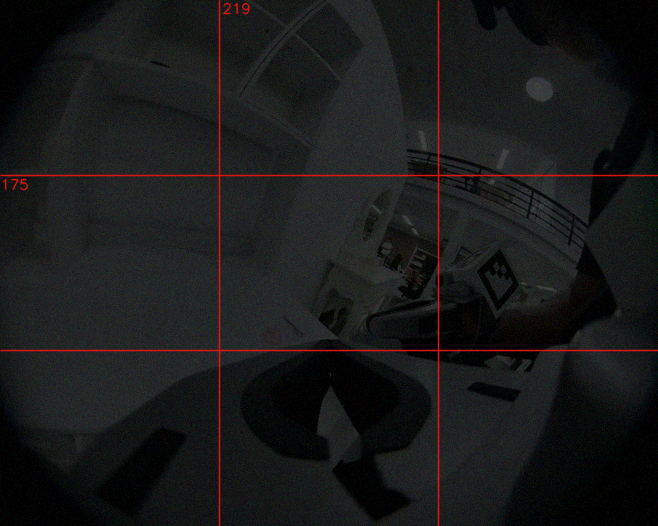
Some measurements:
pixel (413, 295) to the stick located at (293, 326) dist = 3.746 m
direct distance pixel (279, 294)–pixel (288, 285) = 0.573 m
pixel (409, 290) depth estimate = 3.512 m
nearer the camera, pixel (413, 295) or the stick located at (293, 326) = the stick located at (293, 326)
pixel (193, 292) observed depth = 0.336 m
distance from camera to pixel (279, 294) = 0.512 m
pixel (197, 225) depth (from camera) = 0.504 m
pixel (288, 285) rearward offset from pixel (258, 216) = 0.395 m
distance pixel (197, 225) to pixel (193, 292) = 0.326 m
